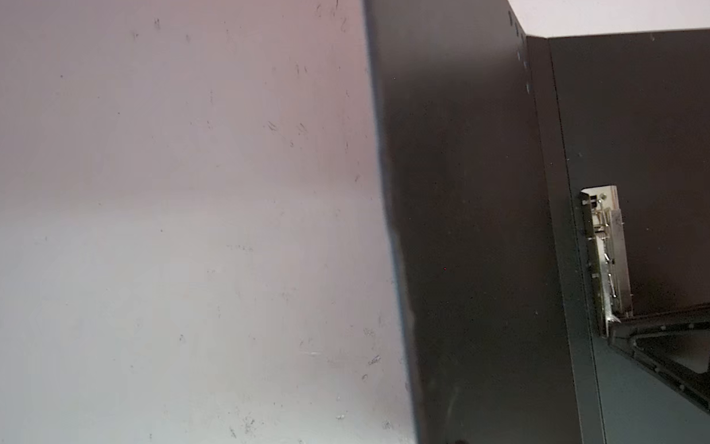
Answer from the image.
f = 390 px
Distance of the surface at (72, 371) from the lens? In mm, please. Approximately 246 mm.
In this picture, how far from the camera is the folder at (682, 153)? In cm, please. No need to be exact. About 25 cm from the camera.
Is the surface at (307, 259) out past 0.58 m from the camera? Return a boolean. false
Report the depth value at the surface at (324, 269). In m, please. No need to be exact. About 0.25 m.
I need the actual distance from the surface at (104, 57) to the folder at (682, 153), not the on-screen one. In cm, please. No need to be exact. Somewhere around 39 cm.
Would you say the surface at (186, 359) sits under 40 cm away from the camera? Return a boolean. true
